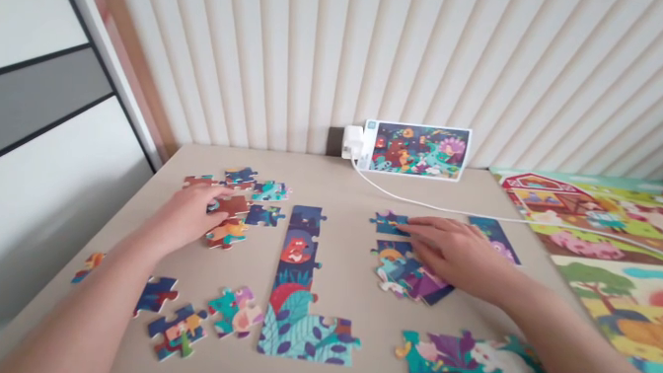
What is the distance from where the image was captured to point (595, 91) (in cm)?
46.0

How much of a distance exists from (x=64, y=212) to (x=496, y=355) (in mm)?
563

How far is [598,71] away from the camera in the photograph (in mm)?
432

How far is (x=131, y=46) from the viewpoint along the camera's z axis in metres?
0.40

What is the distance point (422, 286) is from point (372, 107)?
99.3 centimetres

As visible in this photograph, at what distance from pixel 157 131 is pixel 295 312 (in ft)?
1.57

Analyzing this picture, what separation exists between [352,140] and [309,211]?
6.38 inches

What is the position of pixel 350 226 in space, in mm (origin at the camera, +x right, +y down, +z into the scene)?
(25, 72, 450)

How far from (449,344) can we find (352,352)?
0.316ft

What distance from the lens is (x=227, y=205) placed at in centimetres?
44.4

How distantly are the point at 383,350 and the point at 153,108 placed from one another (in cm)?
56.6

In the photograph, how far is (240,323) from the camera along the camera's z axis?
335 mm

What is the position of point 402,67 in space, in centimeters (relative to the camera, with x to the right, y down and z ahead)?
(26.0, -57.8, 107.1)

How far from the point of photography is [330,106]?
118.3 cm

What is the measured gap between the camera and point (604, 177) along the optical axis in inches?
23.86

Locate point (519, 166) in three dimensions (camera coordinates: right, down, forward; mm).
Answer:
(336, -53, 588)

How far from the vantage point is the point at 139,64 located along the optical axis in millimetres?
428

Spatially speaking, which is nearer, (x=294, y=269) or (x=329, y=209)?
(x=294, y=269)

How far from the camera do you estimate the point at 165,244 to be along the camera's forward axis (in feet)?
1.05
